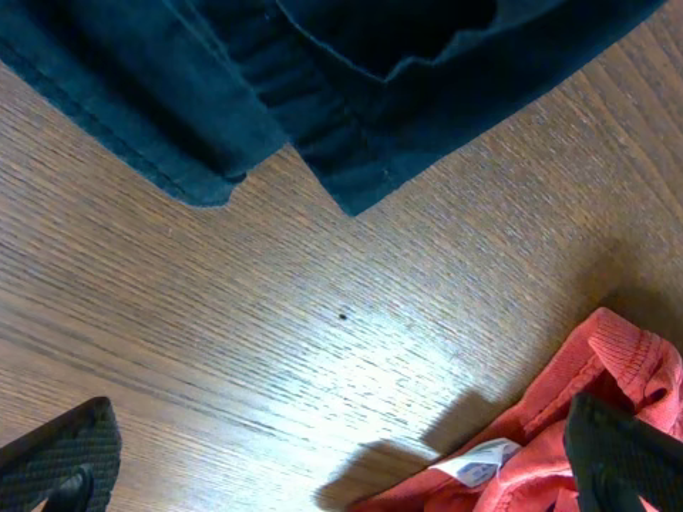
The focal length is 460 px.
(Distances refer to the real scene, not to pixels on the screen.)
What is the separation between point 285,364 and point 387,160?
10.6 cm

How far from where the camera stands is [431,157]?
3.45 inches

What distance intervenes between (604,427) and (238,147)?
89 millimetres

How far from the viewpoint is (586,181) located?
0.486 ft

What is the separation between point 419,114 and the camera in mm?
84

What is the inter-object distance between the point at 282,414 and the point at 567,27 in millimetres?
159

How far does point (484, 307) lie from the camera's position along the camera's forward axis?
0.169m

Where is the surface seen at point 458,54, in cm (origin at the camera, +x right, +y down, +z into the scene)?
(2.0, -3.5, 8.0)

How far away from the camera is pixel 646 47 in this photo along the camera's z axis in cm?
12.9

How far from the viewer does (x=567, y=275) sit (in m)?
0.167

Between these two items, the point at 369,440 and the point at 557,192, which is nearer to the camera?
the point at 557,192

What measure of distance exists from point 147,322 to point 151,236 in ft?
0.106

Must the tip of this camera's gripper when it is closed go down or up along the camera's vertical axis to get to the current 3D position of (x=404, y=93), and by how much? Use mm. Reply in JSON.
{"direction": "up", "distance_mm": 63}

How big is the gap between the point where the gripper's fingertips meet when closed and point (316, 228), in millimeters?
65

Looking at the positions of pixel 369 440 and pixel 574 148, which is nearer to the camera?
pixel 574 148

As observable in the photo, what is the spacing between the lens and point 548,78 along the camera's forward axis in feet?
0.269

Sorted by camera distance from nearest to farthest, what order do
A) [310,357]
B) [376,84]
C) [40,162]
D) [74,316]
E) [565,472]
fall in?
[376,84] → [40,162] → [74,316] → [310,357] → [565,472]

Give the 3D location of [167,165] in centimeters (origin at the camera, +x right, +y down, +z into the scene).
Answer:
(-3.5, -1.8, 9.3)

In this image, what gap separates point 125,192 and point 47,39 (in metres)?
0.056

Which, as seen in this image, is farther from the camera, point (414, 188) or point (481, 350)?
point (481, 350)

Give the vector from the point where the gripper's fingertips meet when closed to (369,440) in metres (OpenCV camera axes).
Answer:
(0.012, 0.045, 0.103)

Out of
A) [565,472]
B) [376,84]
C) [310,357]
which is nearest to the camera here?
[376,84]

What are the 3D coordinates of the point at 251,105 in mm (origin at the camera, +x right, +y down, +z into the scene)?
(-18, -30, 93)

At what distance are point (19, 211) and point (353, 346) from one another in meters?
0.113

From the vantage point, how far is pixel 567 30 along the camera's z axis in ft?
0.257

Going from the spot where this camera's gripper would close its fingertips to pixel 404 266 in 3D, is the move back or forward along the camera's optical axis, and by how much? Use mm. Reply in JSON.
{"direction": "forward", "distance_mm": 60}

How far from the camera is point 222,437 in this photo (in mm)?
185
